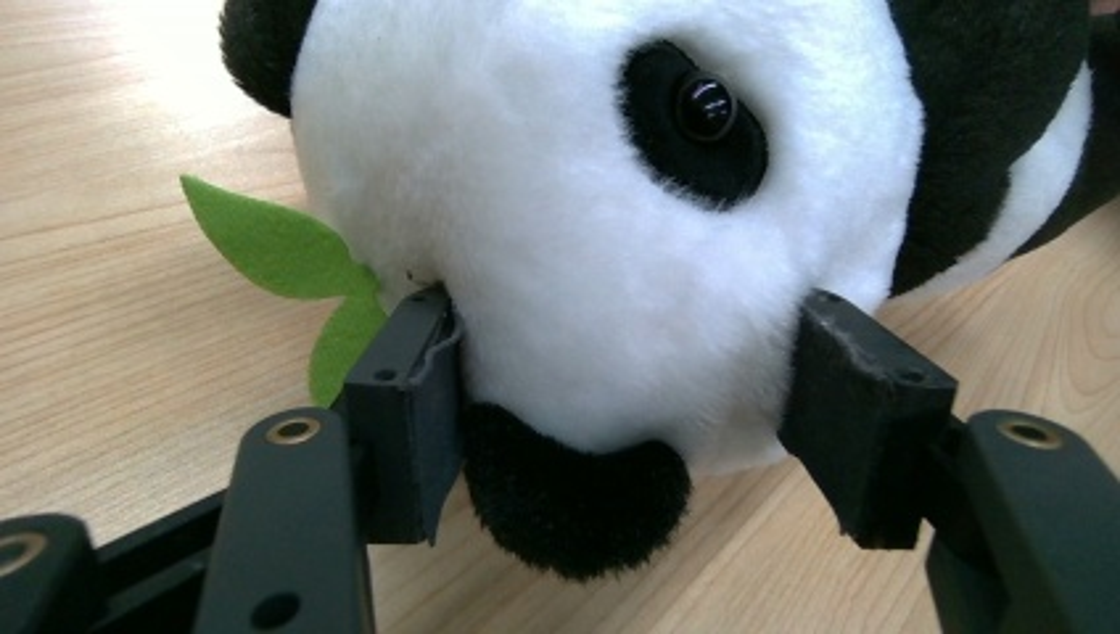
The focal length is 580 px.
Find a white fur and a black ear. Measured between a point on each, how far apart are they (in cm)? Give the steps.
White fur: pixel (627, 294), depth ~ 7.6 cm
Black ear: pixel (582, 511), depth ~ 8.0 cm
Difference across the image ~ 3.1 cm
Depth difference = 8.0 - 7.6 = 0.4 cm
Distance = sqrt(difference across the image**2 + depth difference**2) = sqrt(3.1**2 + 0.4**2) = 3.1 cm
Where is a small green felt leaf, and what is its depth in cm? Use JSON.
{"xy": [352, 326], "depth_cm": 11.4}
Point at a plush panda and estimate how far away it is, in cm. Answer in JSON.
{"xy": [635, 165], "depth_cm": 7.4}
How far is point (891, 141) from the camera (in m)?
0.092
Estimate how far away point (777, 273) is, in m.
0.079
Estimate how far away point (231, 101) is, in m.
0.181
